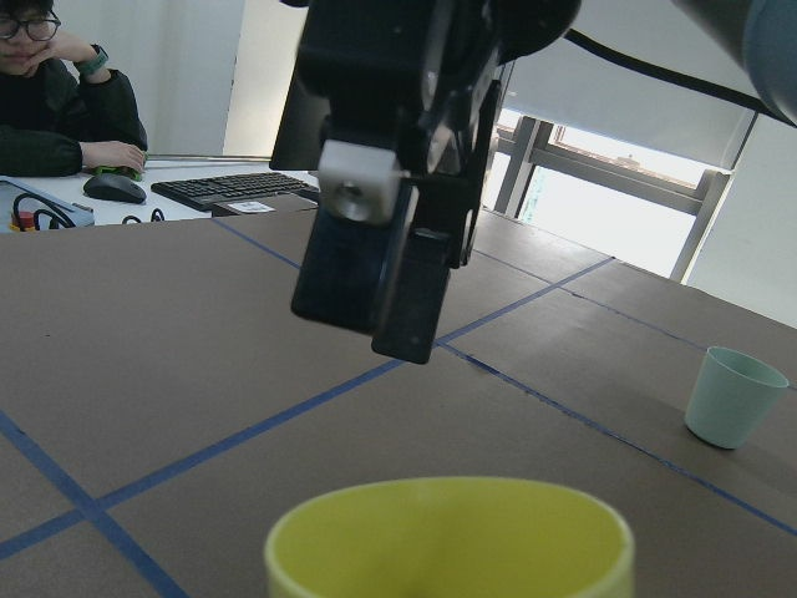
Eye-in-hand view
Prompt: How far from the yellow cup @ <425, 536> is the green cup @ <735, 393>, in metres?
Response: Roughly 0.524 metres.

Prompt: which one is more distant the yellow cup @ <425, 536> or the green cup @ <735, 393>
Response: The green cup is more distant.

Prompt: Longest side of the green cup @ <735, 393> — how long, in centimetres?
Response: About 10.3 centimetres, I think.

